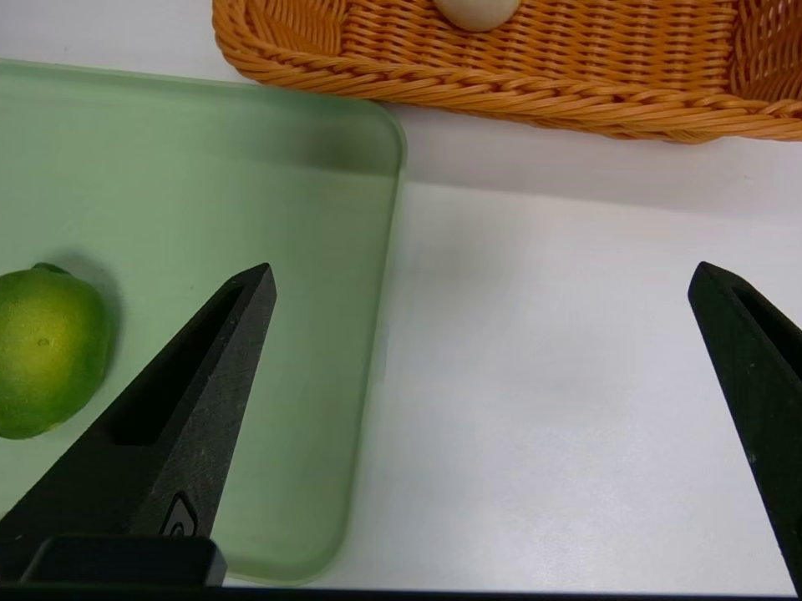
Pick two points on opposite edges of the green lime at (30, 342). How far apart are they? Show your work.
True size ≈ 7.8 cm
Opposite edges: (1, 275), (64, 422)
Size in pixels = √((64 - 1)² + (422 - 275)²) = 160 px
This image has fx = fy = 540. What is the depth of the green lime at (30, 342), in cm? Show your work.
Depth = focal length × true size / size in pixels = 540 × 7.8 / 160 = 26.3 cm
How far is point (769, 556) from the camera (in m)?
0.280
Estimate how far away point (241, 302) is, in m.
0.100
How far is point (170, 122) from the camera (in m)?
0.328
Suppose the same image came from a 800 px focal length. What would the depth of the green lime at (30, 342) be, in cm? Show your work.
Depth = focal length × true size / size in pixels = 800 × 7.8 / 160 = 39.0 cm
